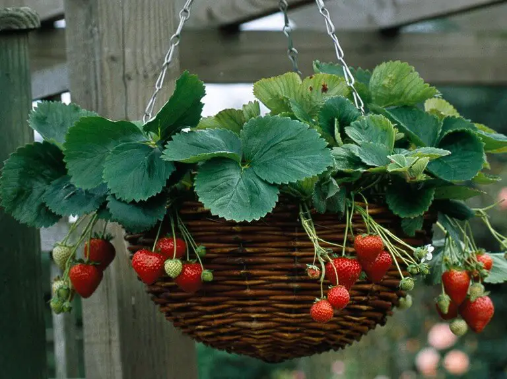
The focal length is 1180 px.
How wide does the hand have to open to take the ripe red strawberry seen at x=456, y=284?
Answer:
Maybe 0.1 feet.
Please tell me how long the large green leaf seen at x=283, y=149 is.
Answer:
Roughly 0.3 feet at its longest.
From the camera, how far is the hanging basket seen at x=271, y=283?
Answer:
4.2 feet, roughly.
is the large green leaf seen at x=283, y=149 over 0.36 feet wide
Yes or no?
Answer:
no
